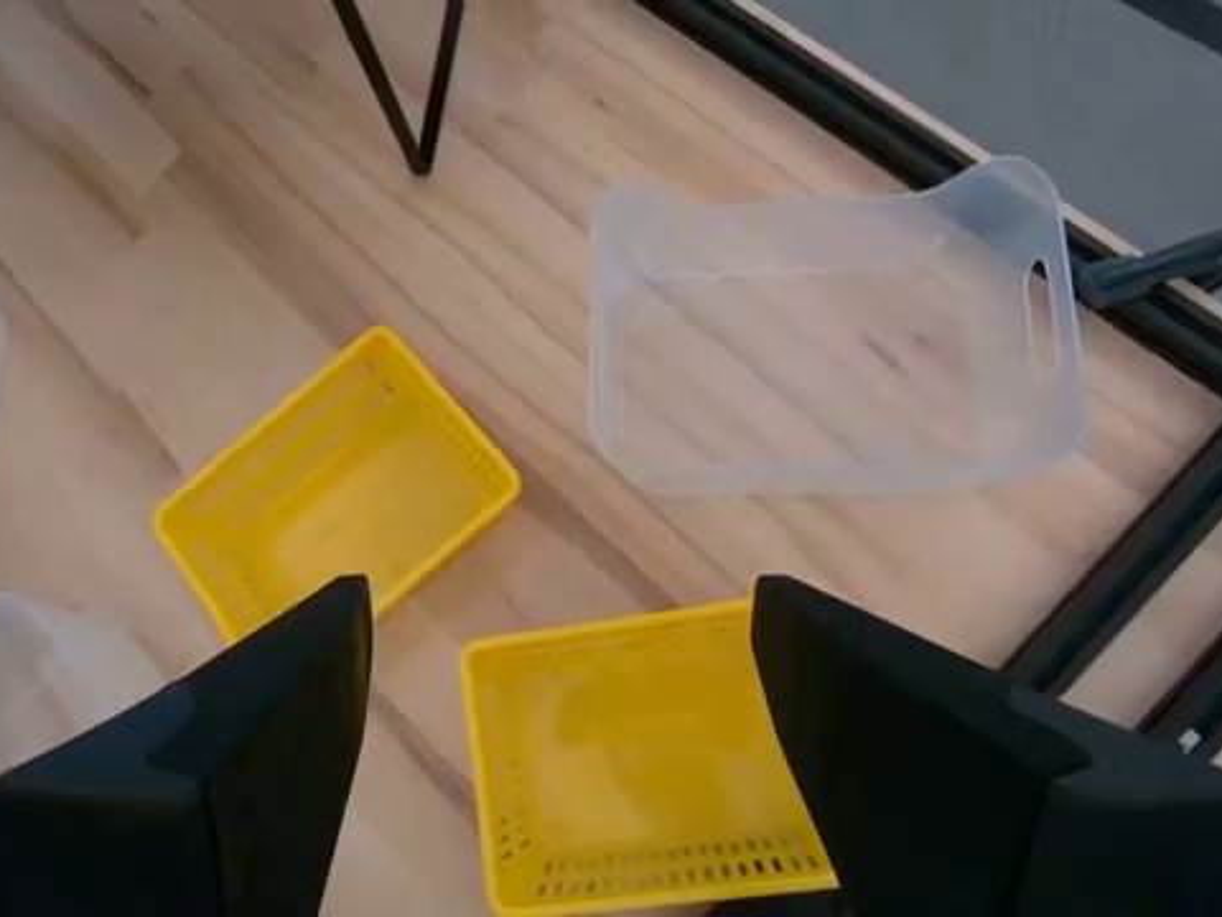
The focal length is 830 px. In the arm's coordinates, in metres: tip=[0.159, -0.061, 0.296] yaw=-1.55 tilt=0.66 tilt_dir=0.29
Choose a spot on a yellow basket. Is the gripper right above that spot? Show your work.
Yellow basket: pixel (362, 482)
Where the gripper would land: (642, 672)
Error right in the picture: about -0.146 m
Error up in the picture: about 0.101 m
Picture right, in the arm's axes = (cos(yaw), sin(yaw)) = (cos(-1.55), sin(-1.55)) = (0.021, -1.000)
Picture up, in the arm's axes = (-sin(yaw), cos(yaw)) = (1.000, 0.021)
Move = error right * picture right + error up * picture up = -0.146 * (0.021, -1.000) + 0.101 * (1.000, 0.021) = (0.098, 0.148) m
Target = tip + move = (0.159, -0.061) + (0.098, 0.148) = (0.257, 0.087) m
Length of the move = sqrt(0.098^2 + 0.148^2) = 0.178 m
Lined up (within 0.02 m)? 0.178 >= 0.02, so no
